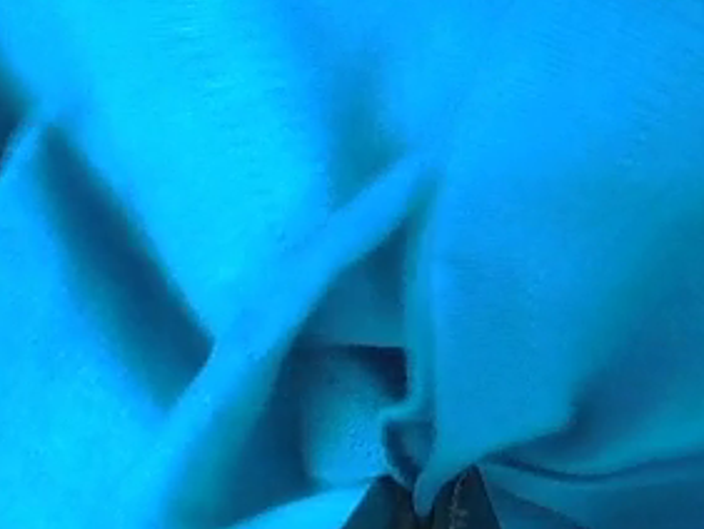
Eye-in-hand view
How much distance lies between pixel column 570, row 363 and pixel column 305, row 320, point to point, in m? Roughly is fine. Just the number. 0.04
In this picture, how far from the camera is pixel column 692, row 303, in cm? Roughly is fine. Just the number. 12
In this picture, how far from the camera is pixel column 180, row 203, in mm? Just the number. 137
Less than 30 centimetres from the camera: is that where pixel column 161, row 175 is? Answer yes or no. Yes.
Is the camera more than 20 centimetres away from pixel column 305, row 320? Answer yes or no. No.
